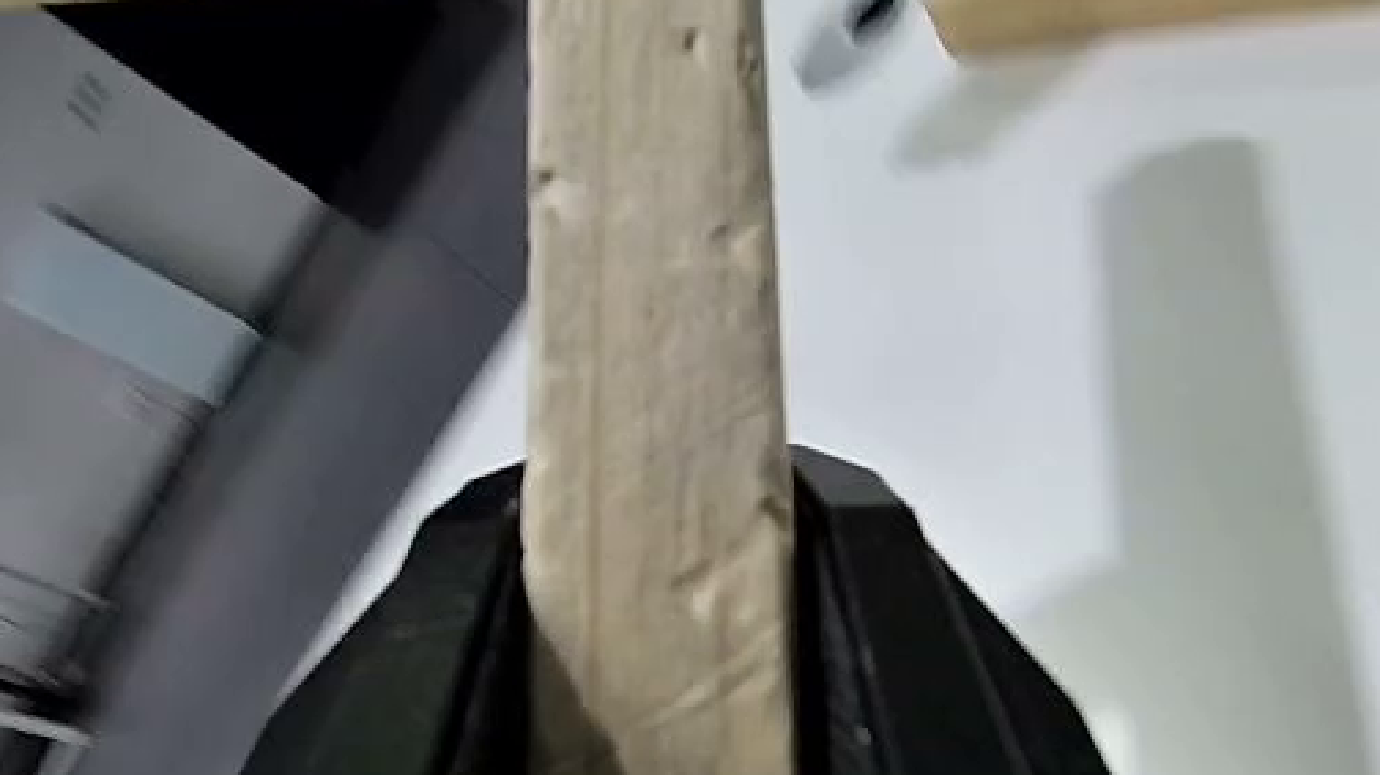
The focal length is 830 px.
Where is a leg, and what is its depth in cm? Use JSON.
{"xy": [647, 395], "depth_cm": 7.0}
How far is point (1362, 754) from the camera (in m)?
0.145
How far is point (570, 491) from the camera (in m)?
0.068
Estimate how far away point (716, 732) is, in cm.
6.5
